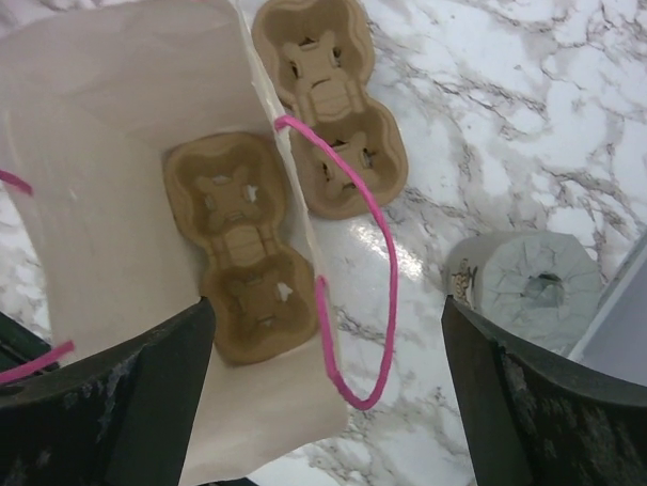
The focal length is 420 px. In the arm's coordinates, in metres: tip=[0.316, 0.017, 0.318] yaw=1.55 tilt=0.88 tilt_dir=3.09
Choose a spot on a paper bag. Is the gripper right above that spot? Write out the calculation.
Paper bag: at (108, 88)
Spot straight below the gripper: (328, 277)
Error right in the image ≈ -0.129 m
Error up in the image ≈ 0.122 m
Image right, in the arm's axes = (cos(yaw), sin(yaw)) = (cos(1.55), sin(1.55)) = (0.021, 1.000)
Image up, in the arm's axes = (-sin(yaw), cos(yaw)) = (-1.000, 0.021)
Move = error right × image right + error up × image up = -0.129 × (0.021, 1.000) + 0.122 × (-1.000, 0.021) = (-0.125, -0.126) m
New position = tip + move = (0.316, 0.017) + (-0.125, -0.126) = (0.191, -0.109) m
Distance to move = √((-0.125)² + (-0.126)²) = 0.177 m
Lined up (within 0.02 m)? 0.177 ≥ 0.02, so no
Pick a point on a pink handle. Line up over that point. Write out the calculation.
Pink handle: at (283, 121)
Spot straight below the gripper: (328, 277)
Error right in the image ≈ -0.019 m
Error up in the image ≈ 0.082 m
Image right, in the arm's axes = (cos(yaw), sin(yaw)) = (cos(1.55), sin(1.55)) = (0.021, 1.000)
Image up, in the arm's axes = (-sin(yaw), cos(yaw)) = (-1.000, 0.021)
Move = error right × image right + error up × image up = -0.019 × (0.021, 1.000) + 0.082 × (-1.000, 0.021) = (-0.082, -0.017) m
New position = tip + move = (0.316, 0.017) + (-0.082, -0.017) = (0.234, 0.000) m
Distance to move = √((-0.082)² + (-0.017)²) = 0.084 m
Lined up before the move (within 0.02 m)? 0.084 ≥ 0.02, so no
